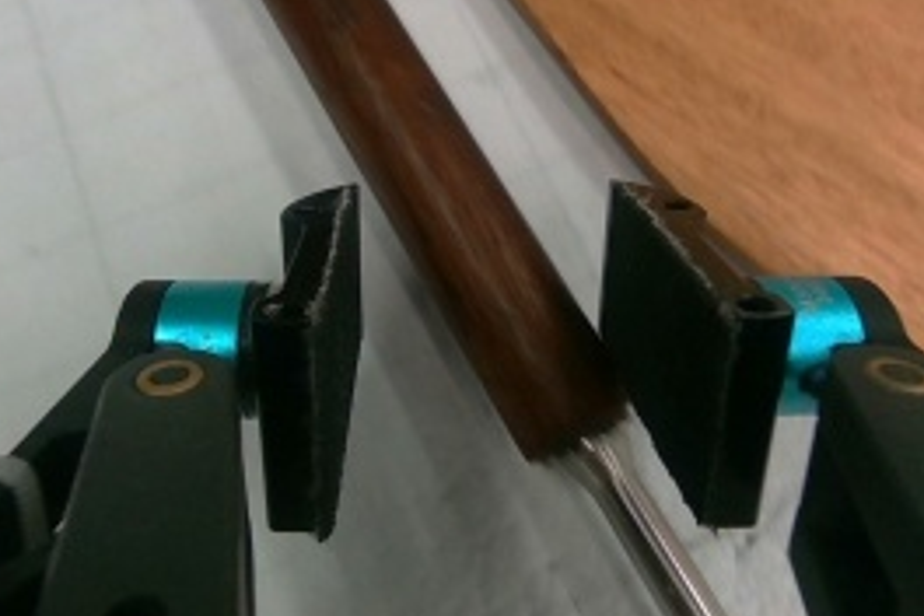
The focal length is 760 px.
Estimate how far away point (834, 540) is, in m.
0.063
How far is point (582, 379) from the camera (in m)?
0.088
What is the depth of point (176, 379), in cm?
6.6
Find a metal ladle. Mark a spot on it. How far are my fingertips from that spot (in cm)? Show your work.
Where the fingertips would meet: pixel (467, 262), depth ≈ 11.2 cm
Metal ladle: pixel (418, 152), depth ≈ 10.8 cm
Ahead = object depth - fingertip depth = 10.8 - 11.2 = -0.4 cm
Right of the fingertips ≈ -0.7 cm
Down from the fingertips ≈ -1.6 cm
Distance = √(ahead² + right² + down²) = √((-0.4)² + (-0.7)² + (-1.6)²) = 1.8 cm
